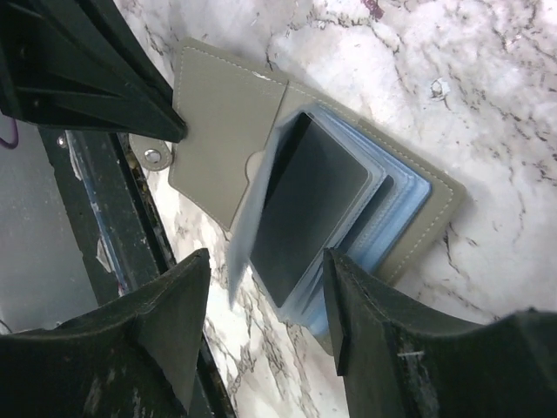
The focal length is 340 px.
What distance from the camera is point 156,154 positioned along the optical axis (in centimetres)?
21.4

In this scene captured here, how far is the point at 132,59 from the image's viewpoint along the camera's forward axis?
0.17 metres

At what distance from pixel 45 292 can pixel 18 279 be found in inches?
4.16

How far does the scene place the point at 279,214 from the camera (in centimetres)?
17.6

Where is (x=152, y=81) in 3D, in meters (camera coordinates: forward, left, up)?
(0.180, 0.068, 0.069)

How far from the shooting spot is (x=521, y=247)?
131 mm

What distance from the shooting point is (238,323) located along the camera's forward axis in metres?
0.23

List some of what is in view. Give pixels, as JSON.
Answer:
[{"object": "sleeves", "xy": [266, 256]}]

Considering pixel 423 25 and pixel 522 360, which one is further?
pixel 423 25

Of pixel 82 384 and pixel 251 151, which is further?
pixel 251 151

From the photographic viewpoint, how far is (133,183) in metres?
0.30

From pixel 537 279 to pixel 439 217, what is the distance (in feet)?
0.14

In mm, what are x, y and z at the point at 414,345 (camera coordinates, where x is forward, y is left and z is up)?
(51, -20, -20)

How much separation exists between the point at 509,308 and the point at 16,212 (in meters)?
0.58

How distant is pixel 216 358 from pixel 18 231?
40.5 centimetres

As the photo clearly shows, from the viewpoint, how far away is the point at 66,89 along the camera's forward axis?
164 mm

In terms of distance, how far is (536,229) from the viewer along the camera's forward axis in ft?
0.42

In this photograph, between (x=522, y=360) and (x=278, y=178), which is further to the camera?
(x=278, y=178)
